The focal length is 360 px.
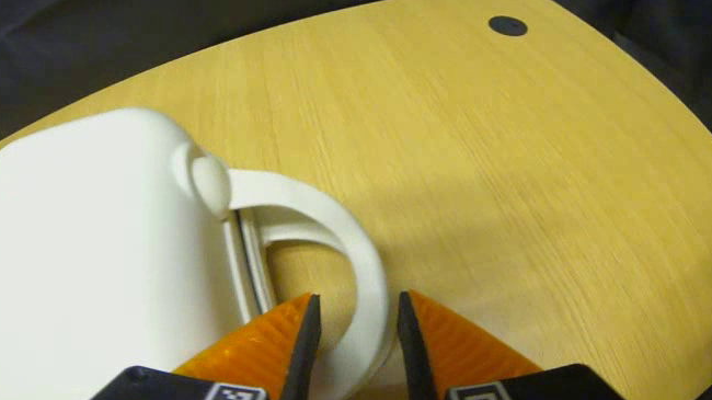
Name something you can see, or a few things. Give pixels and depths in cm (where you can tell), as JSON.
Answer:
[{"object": "wooden counter", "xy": [543, 193], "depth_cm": 27.4}, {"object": "white suitcase", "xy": [89, 267]}]

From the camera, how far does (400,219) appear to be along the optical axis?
0.279 m

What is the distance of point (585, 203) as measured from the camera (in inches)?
10.37

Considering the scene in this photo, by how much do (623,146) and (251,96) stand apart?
1.372ft

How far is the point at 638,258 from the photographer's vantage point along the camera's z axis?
0.228 m

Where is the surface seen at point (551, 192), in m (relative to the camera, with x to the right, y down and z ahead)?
(0.171, -0.003, 0.274)

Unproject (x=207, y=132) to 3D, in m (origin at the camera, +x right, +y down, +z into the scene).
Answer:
(-0.164, -0.080, 0.355)

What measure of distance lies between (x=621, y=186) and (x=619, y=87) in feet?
0.575

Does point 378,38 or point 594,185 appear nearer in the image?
point 594,185

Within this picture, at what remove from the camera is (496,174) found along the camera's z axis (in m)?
0.290

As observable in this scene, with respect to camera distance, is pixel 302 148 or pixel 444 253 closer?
pixel 444 253

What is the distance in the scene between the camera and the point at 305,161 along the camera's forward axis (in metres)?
0.321

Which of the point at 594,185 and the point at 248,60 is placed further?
the point at 248,60

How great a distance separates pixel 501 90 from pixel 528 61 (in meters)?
0.080

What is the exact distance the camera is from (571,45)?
0.372 meters

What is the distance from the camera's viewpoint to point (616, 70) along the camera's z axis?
1.121 ft

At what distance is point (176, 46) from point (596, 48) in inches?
23.49

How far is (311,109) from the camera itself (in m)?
0.354
